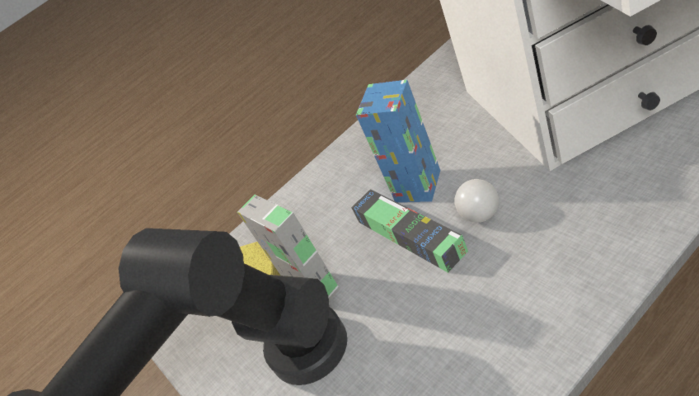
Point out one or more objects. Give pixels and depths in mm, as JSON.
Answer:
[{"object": "ball", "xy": [476, 200], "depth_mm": 971}, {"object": "box", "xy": [399, 141], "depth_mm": 1001}]

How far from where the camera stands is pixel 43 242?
254.6 centimetres

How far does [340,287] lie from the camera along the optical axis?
3.367 ft

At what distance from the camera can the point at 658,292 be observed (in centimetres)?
85.1

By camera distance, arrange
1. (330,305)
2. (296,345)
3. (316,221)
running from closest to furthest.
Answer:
(296,345)
(330,305)
(316,221)

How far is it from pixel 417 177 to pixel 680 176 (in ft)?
1.257

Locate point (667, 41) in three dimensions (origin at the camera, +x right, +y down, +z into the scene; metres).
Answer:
(0.461, -0.226, 0.948)

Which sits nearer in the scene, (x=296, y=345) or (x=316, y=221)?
(x=296, y=345)

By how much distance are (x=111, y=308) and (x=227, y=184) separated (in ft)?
5.501

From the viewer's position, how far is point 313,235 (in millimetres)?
1130

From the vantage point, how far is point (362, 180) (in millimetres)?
1186

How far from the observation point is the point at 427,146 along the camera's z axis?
3.517 feet

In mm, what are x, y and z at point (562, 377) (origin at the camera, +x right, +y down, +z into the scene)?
(260, 219, 797)

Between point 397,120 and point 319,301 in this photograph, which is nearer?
point 319,301

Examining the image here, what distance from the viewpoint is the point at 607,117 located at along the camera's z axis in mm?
996

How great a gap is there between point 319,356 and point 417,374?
0.137 m

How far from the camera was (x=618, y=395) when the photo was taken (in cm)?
136.0

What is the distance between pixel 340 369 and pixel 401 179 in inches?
12.68
